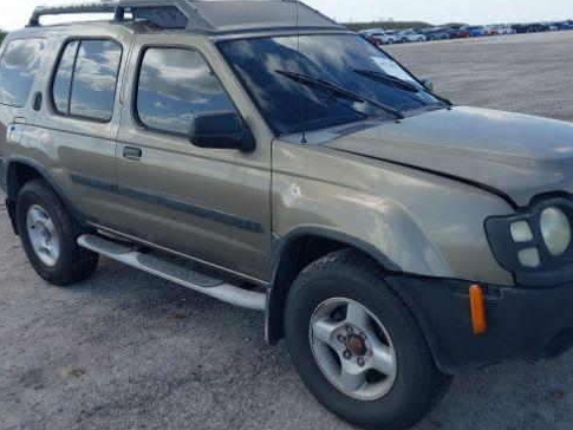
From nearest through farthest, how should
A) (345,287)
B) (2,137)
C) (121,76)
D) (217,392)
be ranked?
(345,287) → (217,392) → (121,76) → (2,137)

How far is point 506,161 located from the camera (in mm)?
2915

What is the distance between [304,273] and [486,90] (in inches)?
584

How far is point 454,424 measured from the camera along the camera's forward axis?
3169 millimetres

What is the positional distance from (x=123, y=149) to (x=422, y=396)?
240 cm

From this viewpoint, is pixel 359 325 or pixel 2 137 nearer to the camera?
pixel 359 325

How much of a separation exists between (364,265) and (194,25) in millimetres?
1916

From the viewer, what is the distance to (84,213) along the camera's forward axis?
15.5ft

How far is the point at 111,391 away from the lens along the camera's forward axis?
3671 mm

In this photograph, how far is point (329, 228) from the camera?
301 centimetres

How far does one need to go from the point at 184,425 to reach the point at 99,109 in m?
2.20

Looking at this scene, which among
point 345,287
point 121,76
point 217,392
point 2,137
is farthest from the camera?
point 2,137

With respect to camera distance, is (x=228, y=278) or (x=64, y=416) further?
(x=228, y=278)

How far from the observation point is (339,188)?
300 centimetres

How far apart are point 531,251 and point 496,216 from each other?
0.20m

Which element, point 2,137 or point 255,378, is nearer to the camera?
point 255,378

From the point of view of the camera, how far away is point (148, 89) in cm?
406

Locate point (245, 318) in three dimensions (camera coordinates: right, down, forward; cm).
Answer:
(-28, 70, 446)

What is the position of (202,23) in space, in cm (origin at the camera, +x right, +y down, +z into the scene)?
(-51, -116, 391)

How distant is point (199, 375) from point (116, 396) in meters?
0.46

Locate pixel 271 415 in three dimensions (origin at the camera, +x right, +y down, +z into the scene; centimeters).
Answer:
(-8, 102, 335)

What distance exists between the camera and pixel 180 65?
3.86 metres

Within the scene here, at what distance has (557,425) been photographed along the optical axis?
309 centimetres
